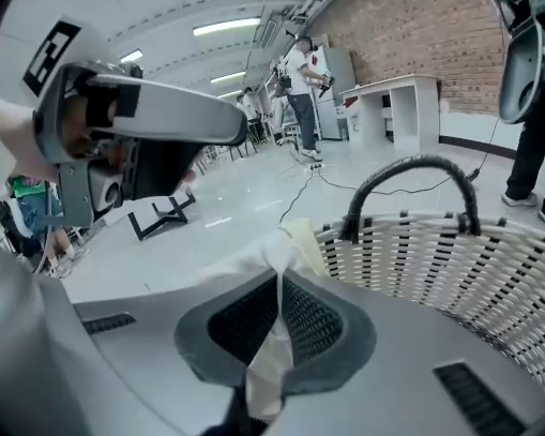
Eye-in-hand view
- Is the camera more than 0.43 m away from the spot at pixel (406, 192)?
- Yep.
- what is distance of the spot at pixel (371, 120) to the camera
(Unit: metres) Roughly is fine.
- About 1.7 m.
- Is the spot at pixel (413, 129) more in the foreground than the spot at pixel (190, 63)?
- Yep.
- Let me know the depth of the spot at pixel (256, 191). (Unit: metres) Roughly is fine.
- About 1.5 m.
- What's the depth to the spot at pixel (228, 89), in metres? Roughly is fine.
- About 4.5 m.
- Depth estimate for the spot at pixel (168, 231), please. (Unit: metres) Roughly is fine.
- About 1.3 m.
